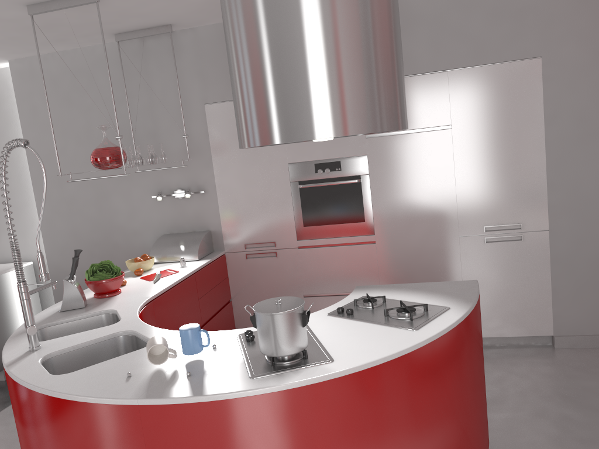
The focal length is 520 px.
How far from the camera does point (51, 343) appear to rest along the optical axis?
2.37 m

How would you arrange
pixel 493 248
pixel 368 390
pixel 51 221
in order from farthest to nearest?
pixel 51 221
pixel 493 248
pixel 368 390

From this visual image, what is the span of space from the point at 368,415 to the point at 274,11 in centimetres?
138

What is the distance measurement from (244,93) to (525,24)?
2.50m

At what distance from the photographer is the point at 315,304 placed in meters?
4.06

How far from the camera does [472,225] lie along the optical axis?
3.71m

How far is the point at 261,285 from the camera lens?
13.5 feet

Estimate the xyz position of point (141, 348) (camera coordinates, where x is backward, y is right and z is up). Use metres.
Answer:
(-2.37, -0.72, -0.57)

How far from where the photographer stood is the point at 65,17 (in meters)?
3.26

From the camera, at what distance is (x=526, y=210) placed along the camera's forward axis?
3612 millimetres

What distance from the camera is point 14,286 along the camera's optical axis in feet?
14.7

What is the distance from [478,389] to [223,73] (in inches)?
111

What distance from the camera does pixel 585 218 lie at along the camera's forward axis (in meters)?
3.54

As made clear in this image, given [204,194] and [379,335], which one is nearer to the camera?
[379,335]

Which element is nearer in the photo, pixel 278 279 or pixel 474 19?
pixel 474 19

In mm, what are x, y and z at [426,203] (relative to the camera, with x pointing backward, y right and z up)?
(-3749, 919, 150)

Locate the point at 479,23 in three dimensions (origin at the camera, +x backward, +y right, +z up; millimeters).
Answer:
(-3473, 1208, 1345)

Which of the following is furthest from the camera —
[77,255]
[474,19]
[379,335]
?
[474,19]

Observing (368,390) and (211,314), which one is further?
(211,314)

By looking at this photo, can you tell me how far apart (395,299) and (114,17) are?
258 centimetres

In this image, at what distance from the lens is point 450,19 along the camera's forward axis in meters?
3.51

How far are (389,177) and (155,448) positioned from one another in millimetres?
2582

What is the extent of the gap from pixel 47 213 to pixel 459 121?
135 inches
